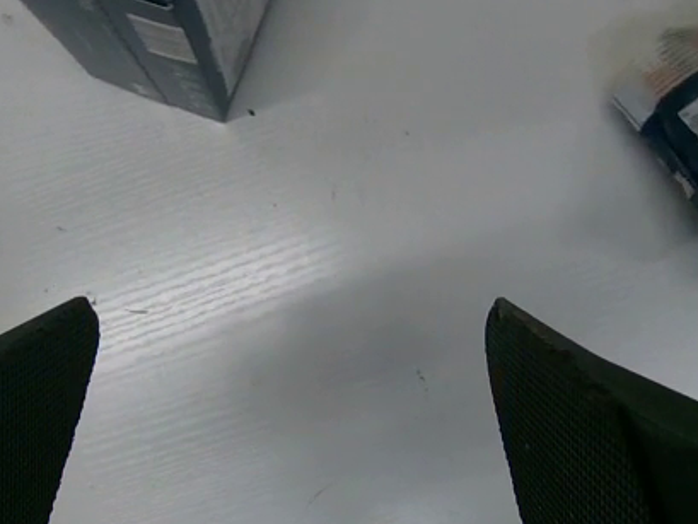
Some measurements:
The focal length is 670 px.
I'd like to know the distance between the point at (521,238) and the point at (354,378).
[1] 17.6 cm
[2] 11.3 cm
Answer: [2]
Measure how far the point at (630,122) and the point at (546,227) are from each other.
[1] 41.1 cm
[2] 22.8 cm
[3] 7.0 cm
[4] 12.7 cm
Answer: [3]
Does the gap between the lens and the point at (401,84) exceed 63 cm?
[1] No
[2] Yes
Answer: [1]
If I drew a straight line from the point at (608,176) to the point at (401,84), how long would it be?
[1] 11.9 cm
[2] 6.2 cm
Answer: [1]
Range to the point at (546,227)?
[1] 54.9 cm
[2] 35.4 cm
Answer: [2]
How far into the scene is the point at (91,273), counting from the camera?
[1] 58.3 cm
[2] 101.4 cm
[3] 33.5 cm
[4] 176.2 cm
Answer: [3]
